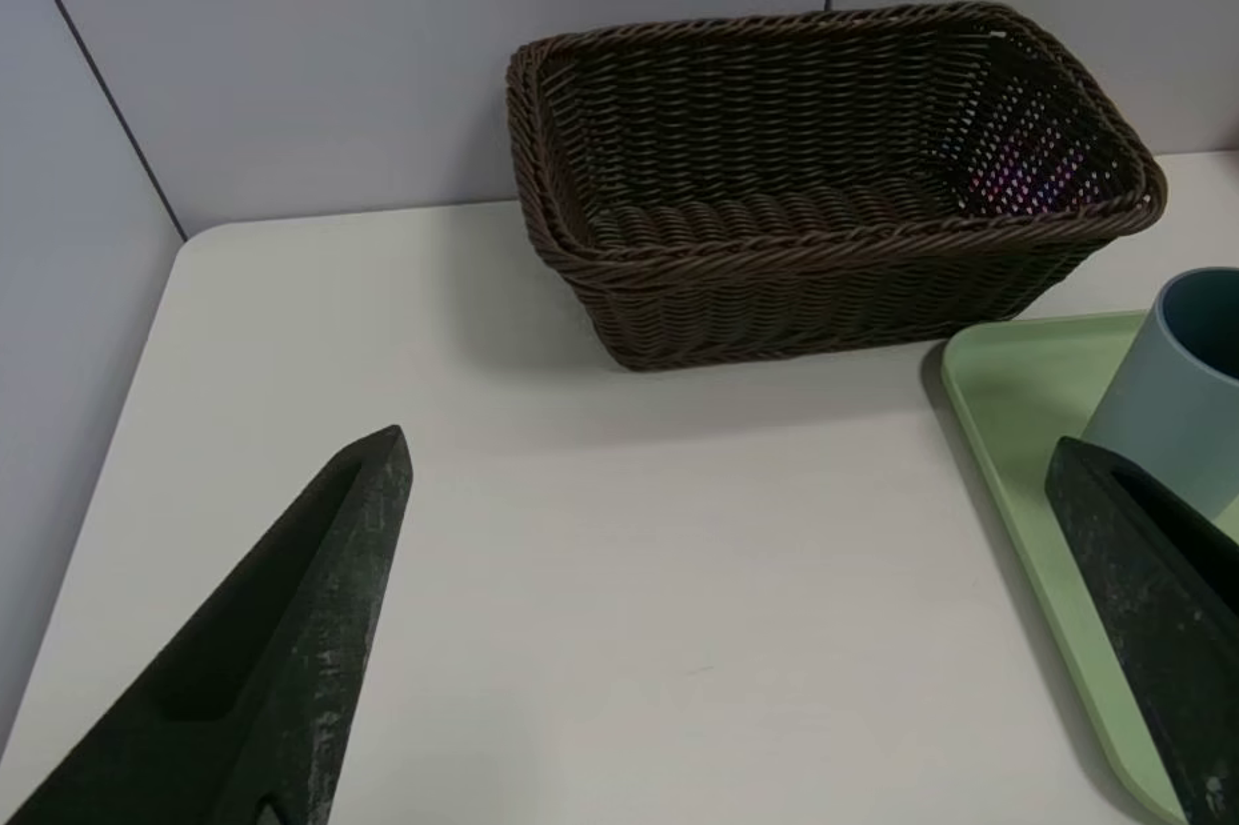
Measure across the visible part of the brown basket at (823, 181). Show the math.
True size ≈ 29.5 cm
Opposite edges: (523, 208), (1147, 150)
Apparent size = sqrt((1147 - 523)^2 + (208 - 150)^2) = 627 px
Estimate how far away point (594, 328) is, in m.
0.48
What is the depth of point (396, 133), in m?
0.51
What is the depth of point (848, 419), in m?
0.44
